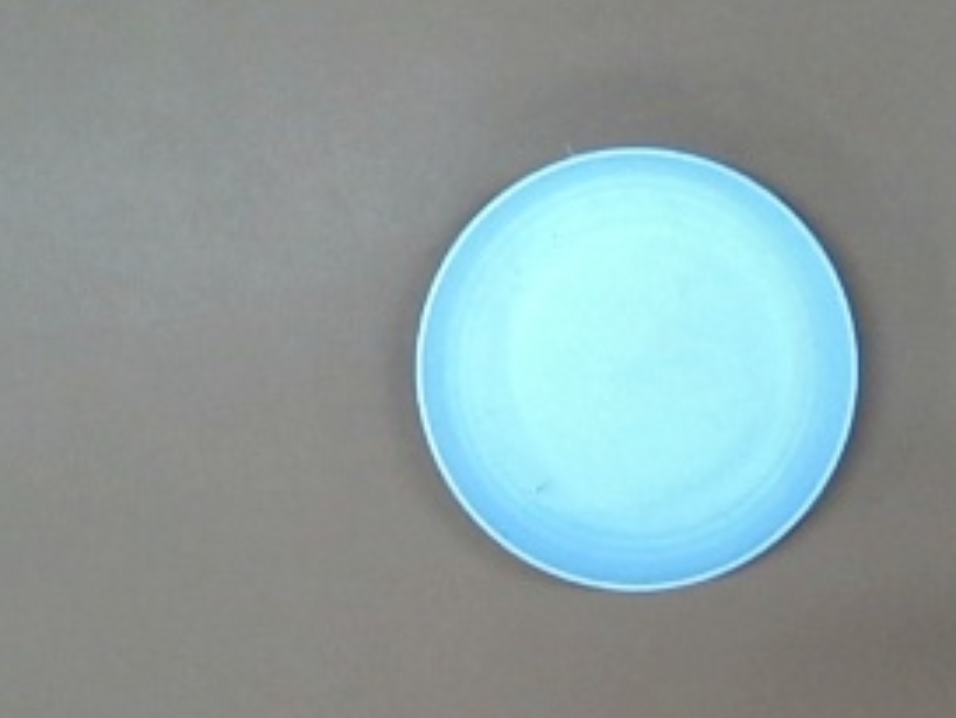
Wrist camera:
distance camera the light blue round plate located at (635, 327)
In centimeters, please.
62.9 cm.

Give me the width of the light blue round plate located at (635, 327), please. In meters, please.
0.198 m.

